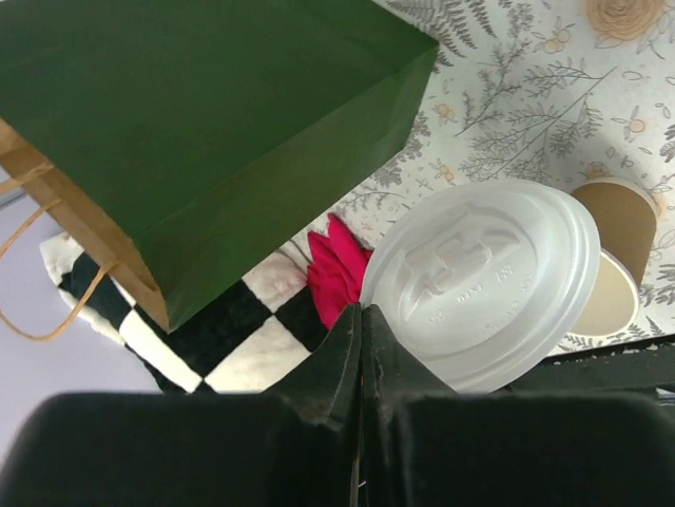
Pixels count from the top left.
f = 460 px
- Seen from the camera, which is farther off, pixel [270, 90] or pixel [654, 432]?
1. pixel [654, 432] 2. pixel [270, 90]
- 2. pixel [270, 90]
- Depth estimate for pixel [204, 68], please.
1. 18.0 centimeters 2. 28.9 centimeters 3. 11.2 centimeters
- 2. 28.9 centimeters
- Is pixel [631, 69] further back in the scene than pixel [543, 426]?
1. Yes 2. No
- 1. Yes
